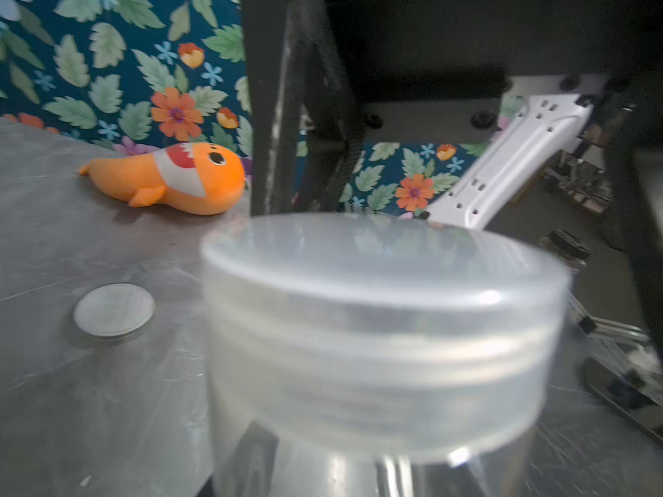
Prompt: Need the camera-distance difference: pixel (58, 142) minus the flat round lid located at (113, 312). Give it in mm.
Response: 193 mm

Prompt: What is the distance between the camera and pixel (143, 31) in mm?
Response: 488 mm

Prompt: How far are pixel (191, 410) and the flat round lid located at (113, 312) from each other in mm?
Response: 128 mm

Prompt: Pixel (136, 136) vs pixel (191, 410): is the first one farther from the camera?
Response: yes

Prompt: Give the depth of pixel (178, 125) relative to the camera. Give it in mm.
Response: 570 mm

